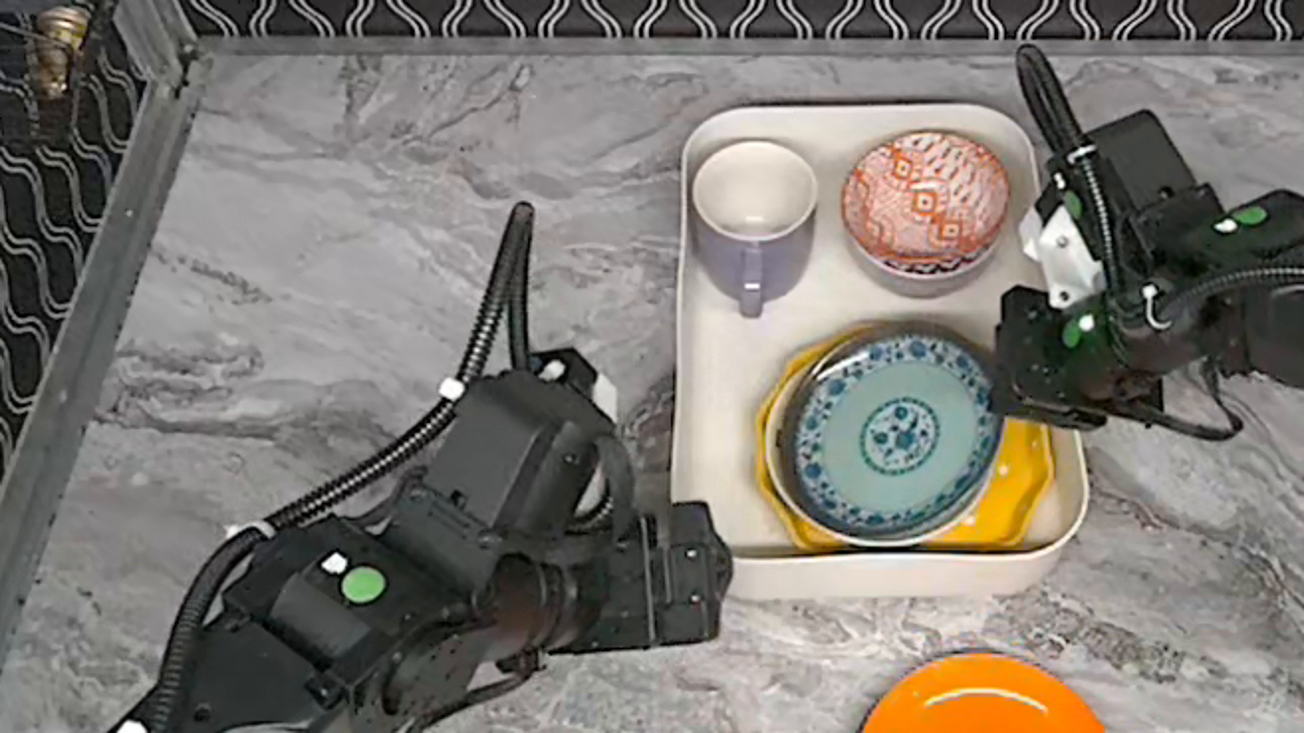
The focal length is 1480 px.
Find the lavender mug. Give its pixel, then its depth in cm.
(755, 209), 107.6 cm
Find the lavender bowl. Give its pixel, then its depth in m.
(908, 249), 1.061 m
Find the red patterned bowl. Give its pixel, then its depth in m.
(929, 211), 1.073 m
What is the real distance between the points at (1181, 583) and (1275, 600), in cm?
5.8
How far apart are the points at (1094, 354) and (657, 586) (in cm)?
26.0
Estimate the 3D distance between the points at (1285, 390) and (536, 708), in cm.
49.1
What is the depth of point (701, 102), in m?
1.20
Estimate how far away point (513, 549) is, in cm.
59.9
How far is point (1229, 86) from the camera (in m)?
1.20
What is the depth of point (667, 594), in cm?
71.6
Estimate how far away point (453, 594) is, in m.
0.56
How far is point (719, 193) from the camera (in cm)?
104.2
